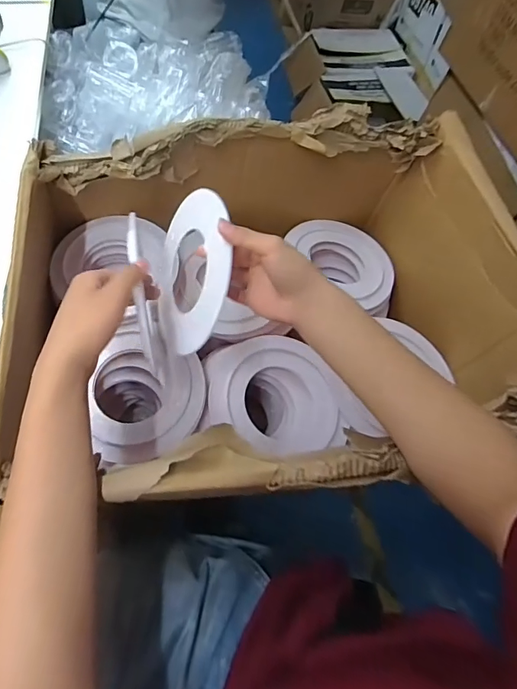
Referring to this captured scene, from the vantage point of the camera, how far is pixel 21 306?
42.0 centimetres

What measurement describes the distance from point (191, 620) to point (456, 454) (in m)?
0.298

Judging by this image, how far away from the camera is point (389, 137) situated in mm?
651

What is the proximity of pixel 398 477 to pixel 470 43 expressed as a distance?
3.933ft

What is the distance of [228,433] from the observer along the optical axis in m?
0.428

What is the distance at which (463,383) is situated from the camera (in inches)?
28.41

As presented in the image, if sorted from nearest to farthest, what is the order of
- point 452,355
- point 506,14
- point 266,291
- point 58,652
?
point 58,652, point 266,291, point 452,355, point 506,14

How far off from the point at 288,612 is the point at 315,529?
716 mm

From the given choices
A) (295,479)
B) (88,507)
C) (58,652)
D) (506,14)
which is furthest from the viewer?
(506,14)

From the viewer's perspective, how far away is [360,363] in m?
0.436

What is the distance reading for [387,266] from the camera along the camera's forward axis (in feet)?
2.534

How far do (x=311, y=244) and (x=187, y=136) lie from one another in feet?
0.993

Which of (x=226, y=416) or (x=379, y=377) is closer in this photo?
(x=379, y=377)

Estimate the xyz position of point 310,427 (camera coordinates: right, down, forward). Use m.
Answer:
(0.067, 0.108, 0.660)

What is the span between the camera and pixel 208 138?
1.958ft

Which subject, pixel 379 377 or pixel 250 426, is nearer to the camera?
pixel 379 377

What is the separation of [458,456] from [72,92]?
0.784 metres

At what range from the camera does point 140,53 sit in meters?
0.792

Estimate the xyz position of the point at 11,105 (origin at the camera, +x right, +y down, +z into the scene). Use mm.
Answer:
(-392, -379, 585)

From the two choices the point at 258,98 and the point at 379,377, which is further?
the point at 258,98

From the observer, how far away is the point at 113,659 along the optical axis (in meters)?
0.448

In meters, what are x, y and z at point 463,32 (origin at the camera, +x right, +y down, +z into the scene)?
(0.544, -0.836, 1.109)

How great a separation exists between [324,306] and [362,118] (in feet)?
1.244
